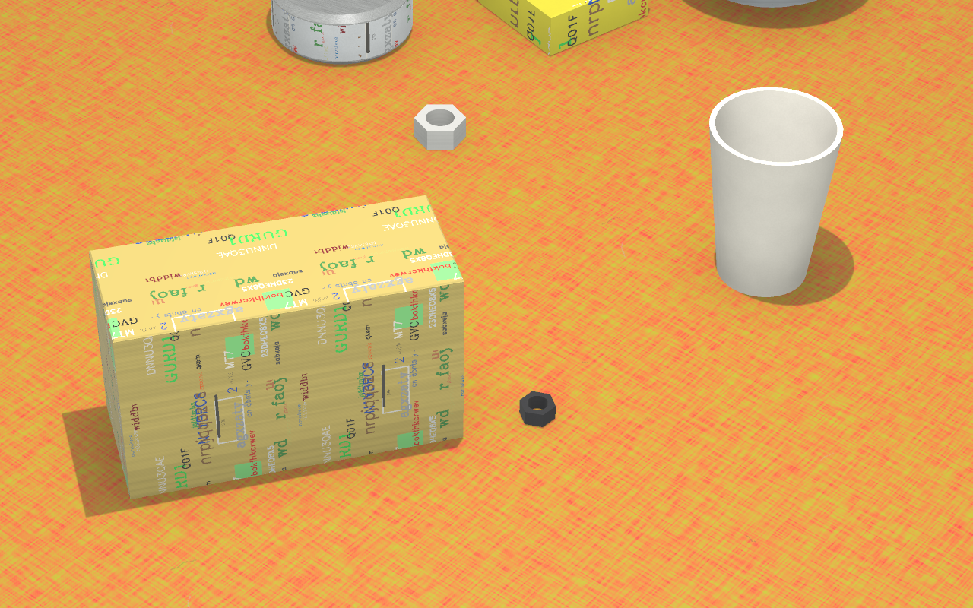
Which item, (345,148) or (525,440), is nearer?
(525,440)

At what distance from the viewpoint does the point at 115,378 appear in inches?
46.18

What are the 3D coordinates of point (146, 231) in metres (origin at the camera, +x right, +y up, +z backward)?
(-0.185, 0.040, -1.377)

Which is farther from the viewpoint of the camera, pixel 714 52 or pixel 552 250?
pixel 714 52

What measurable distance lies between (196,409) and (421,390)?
111 millimetres

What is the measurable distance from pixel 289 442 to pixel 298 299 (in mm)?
84

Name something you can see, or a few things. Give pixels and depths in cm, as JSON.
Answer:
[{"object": "box", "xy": [280, 344], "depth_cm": 118.1}, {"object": "nut", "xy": [538, 403], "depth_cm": 126.8}]

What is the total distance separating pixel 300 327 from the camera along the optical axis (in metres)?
1.179

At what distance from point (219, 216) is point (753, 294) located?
295 mm

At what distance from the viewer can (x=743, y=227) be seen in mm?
1308

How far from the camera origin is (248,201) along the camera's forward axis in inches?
55.07

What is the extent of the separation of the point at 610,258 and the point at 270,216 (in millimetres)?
188

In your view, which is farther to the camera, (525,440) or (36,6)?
(36,6)

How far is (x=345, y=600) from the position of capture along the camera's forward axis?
116.9cm

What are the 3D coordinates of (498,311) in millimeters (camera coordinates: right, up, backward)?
(6, -4, -1328)

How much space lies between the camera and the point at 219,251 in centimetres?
120.3

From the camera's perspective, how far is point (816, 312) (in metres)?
1.330

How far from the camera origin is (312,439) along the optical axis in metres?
1.225
